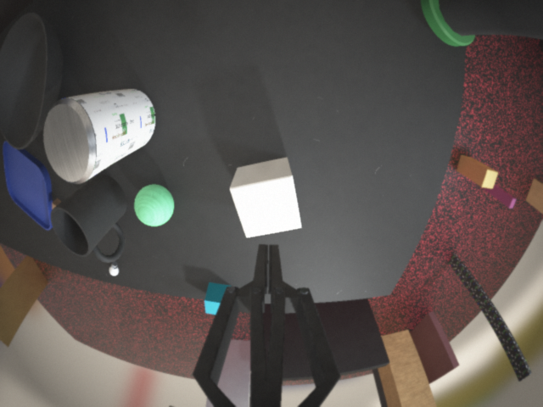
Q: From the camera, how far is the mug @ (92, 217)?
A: 18.8cm.
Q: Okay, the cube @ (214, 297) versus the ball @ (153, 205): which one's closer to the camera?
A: The ball.
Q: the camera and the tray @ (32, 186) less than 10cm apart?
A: No.
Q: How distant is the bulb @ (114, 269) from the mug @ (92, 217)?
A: 18.1cm.
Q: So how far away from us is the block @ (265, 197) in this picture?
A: 19.7cm.
